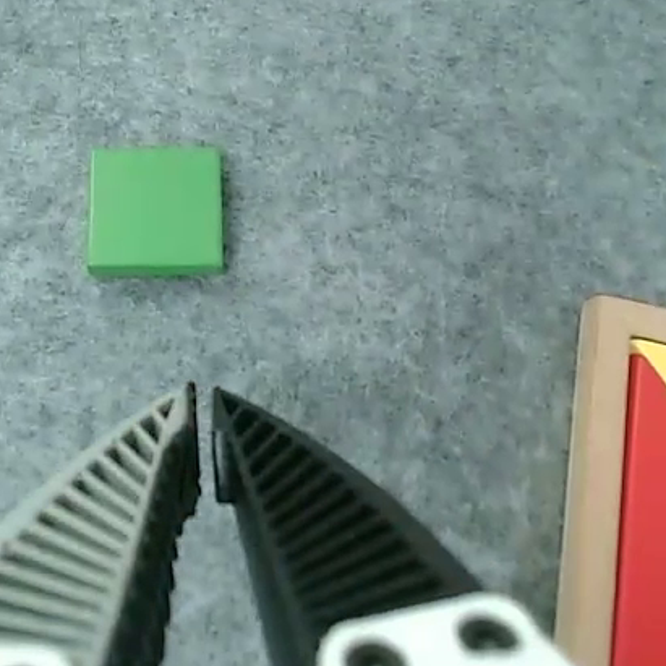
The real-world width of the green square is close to 35 millimeters.
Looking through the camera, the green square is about 191 millimeters away.
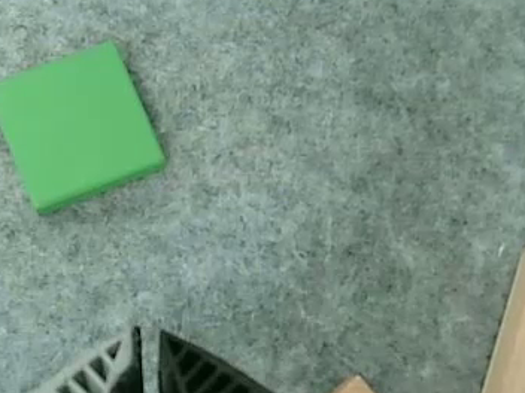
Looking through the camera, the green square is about 172 millimeters away.
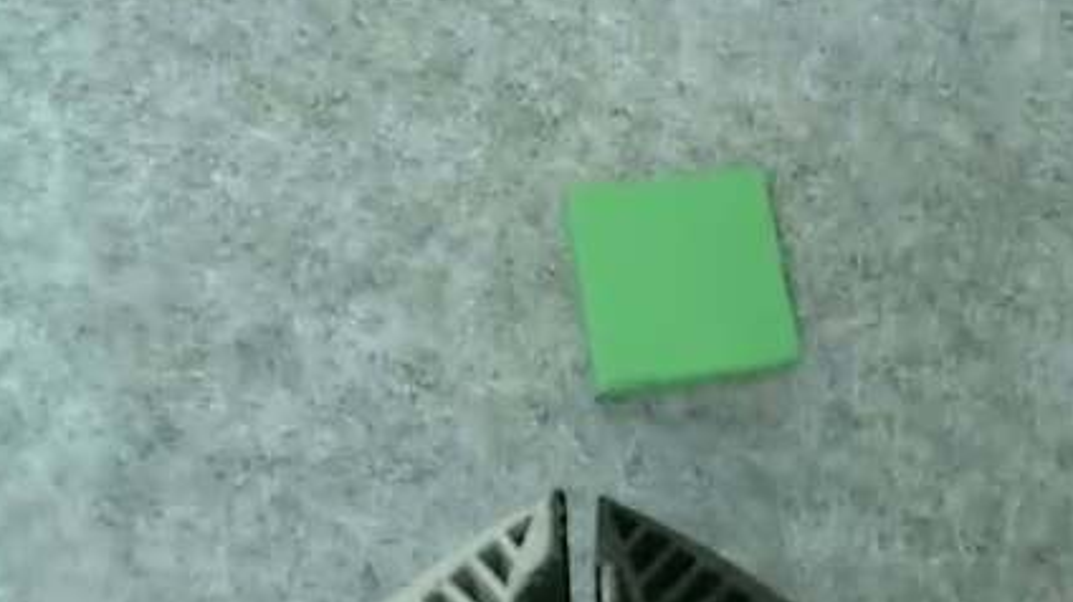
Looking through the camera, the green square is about 173 millimeters away.
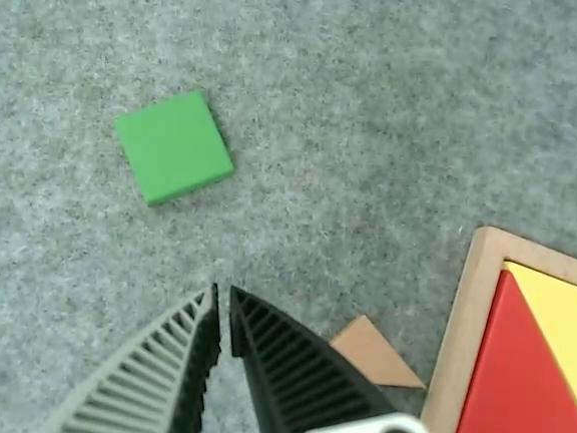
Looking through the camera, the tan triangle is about 166 millimeters away.
